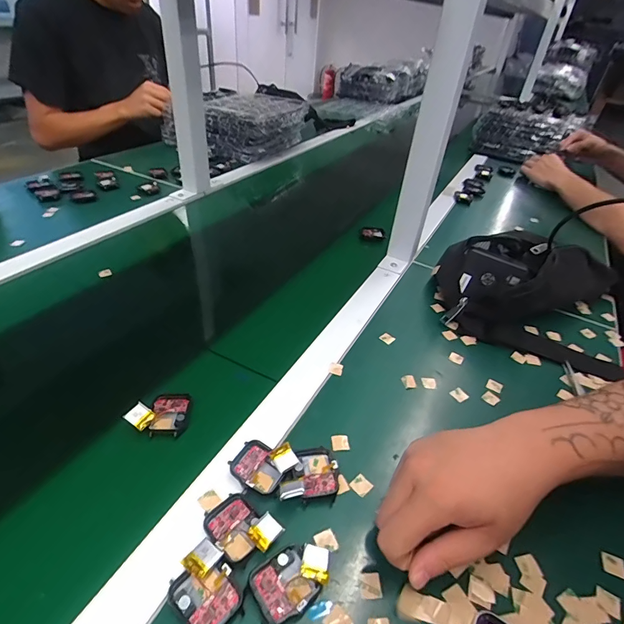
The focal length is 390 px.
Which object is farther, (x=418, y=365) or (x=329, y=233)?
(x=329, y=233)

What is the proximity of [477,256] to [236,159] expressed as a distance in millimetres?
702

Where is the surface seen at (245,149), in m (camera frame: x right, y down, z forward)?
(-0.166, -0.403, 0.960)

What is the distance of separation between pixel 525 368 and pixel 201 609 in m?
0.419

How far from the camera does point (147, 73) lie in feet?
3.888

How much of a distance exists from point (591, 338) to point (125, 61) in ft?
4.381

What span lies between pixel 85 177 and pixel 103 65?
45.5 cm

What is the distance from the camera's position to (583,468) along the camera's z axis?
0.276m

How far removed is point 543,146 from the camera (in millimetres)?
1294

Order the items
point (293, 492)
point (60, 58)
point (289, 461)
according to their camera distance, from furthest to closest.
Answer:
point (60, 58), point (289, 461), point (293, 492)

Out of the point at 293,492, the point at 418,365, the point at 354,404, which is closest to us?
the point at 293,492

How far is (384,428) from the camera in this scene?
0.384 meters

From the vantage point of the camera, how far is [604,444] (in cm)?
28.6

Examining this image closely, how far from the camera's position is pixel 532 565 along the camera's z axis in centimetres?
29.6

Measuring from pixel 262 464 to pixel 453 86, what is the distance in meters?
0.466

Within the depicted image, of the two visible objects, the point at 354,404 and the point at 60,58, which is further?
the point at 60,58

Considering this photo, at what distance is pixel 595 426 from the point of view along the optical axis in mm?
293

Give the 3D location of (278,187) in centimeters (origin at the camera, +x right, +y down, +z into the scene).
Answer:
(-10.0, -37.3, 115.9)

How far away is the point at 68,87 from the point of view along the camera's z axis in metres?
1.051

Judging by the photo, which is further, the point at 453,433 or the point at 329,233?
the point at 329,233

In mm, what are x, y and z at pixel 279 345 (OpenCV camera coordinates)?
(-55, 56, 650)

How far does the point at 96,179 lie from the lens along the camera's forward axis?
2.655 feet

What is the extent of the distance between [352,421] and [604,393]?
218 millimetres
